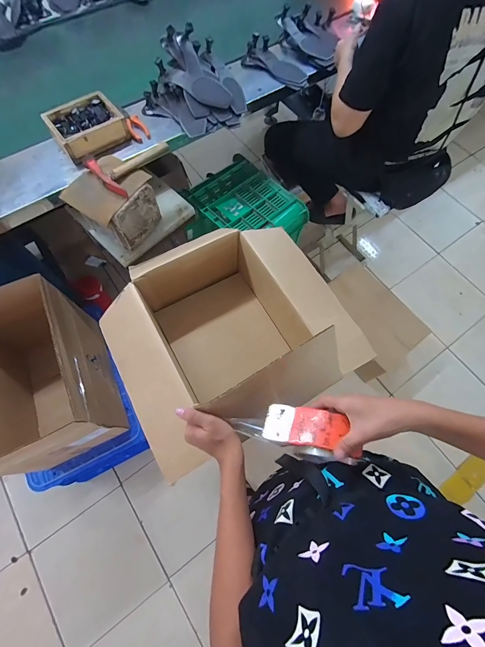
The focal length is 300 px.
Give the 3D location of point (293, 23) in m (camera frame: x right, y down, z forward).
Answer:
(0.174, -1.013, 1.004)

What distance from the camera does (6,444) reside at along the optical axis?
0.86m

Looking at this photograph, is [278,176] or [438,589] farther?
[278,176]

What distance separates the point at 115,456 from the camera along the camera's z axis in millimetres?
1101

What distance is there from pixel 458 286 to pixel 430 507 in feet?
5.33

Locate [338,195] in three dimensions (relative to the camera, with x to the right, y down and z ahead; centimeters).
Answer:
(39.4, -52.6, 122.3)

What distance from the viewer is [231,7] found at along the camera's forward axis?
1.32 metres

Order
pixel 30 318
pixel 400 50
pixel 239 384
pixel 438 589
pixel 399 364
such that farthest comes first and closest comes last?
pixel 399 364
pixel 30 318
pixel 400 50
pixel 239 384
pixel 438 589

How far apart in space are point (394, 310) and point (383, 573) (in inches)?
46.24

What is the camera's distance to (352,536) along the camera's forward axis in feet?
1.00

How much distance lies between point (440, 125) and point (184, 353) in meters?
0.92

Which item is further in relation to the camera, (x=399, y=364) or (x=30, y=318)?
(x=399, y=364)

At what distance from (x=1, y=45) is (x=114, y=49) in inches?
15.43

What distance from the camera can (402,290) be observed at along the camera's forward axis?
1656mm

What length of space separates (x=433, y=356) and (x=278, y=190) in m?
1.07

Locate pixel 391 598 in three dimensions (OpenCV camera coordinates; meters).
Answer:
(0.112, 0.206, 0.223)

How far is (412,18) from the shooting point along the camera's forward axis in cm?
64.5

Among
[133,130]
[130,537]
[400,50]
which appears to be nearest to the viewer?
[400,50]

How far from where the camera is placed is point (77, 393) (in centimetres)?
76.3

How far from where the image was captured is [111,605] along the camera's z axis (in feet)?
3.61

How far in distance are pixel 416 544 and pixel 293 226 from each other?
99.1cm

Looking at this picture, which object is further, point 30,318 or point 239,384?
point 30,318

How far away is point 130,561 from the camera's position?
114.3cm
